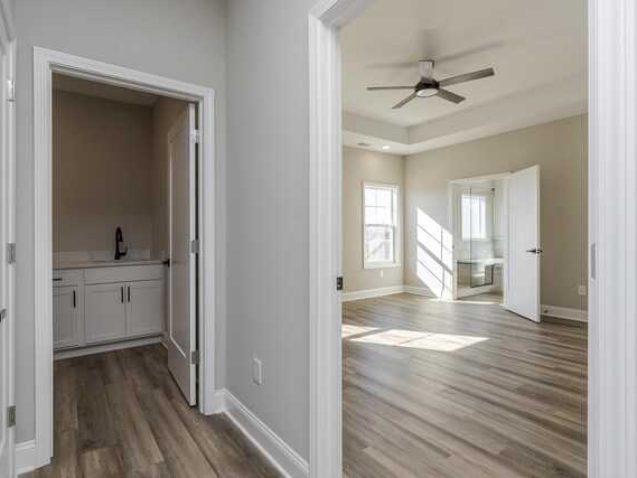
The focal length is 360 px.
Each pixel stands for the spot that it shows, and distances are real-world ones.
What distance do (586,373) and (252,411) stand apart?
8.89 feet

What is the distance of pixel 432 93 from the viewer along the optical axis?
392 centimetres

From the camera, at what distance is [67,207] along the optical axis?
3894mm

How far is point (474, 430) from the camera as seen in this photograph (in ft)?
7.15

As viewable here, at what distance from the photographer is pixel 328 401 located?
5.12 ft

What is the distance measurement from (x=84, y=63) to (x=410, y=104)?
4111mm

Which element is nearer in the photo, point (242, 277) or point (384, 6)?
point (242, 277)

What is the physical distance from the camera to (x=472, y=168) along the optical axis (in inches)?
241

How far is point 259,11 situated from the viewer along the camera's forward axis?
81.2 inches

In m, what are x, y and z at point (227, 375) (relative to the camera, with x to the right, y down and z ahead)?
(-0.61, 0.91, 2.38)

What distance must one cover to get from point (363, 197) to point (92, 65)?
4.98m

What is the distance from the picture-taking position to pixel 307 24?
1671mm

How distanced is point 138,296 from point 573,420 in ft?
12.2

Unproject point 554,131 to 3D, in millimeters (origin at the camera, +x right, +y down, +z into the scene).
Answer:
(3233, -1476, 5117)

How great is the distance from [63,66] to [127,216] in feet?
8.68

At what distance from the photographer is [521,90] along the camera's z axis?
4686 mm

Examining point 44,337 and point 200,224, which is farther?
point 200,224

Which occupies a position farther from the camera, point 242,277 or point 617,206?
point 242,277

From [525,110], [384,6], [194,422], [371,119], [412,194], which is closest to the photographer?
[194,422]

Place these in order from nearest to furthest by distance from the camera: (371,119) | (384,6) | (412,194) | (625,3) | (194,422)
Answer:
(625,3) → (194,422) → (384,6) → (371,119) → (412,194)

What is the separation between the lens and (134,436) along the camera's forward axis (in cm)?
206

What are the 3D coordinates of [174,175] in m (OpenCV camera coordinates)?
(-1.18, -0.52, 2.89)

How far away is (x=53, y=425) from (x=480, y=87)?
5229 millimetres
